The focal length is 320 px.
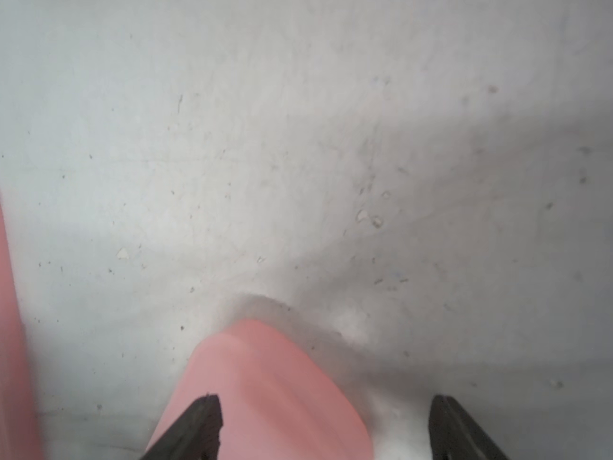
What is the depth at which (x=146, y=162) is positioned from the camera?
5.61 inches

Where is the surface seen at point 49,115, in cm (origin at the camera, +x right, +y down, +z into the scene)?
(-13.2, -5.5, 17.4)

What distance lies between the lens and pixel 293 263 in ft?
0.374

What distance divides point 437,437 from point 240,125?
0.116 m

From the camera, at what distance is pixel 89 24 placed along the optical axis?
5.96 inches

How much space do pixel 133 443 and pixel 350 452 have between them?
129mm

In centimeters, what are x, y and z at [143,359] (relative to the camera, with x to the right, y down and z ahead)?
(-7.8, 5.9, 16.0)

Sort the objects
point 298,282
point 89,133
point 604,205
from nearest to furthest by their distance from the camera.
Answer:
point 604,205
point 298,282
point 89,133

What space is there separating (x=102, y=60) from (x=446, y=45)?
14.6 cm

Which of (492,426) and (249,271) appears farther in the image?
(249,271)

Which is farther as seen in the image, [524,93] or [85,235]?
[85,235]

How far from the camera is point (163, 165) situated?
0.452 feet

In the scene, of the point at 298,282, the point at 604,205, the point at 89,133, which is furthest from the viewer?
the point at 89,133

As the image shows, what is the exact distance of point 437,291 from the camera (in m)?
0.092

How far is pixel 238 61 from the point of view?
115 mm

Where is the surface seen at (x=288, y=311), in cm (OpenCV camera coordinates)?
(-0.6, 2.8, 11.7)

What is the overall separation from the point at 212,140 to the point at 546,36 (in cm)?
10.7

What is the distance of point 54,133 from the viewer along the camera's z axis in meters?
0.174

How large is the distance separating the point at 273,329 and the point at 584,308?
0.095 meters

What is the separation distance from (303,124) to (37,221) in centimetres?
17.6

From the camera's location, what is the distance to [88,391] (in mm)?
187

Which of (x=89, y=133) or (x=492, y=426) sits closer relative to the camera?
(x=492, y=426)

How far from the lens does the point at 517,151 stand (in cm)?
7.8
